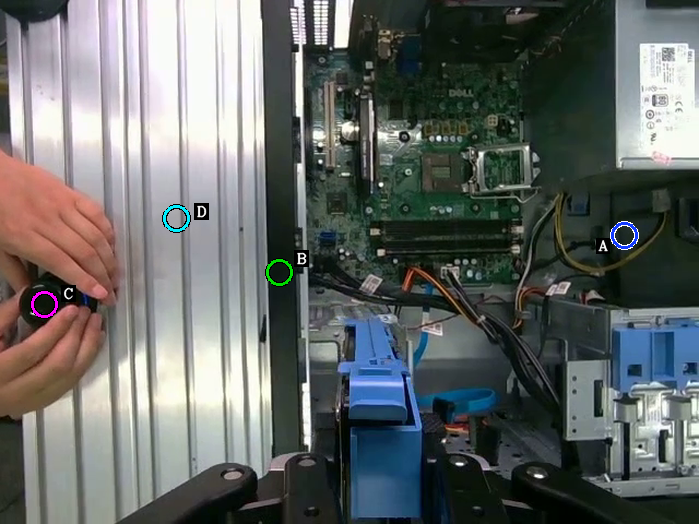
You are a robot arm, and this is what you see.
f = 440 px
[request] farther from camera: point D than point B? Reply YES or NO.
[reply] YES.
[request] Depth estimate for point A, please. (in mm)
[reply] About 458 millimeters.
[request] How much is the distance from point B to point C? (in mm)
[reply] About 265 millimeters.
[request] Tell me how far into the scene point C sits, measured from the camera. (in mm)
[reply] About 403 millimeters.
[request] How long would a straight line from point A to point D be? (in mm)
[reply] About 477 millimeters.
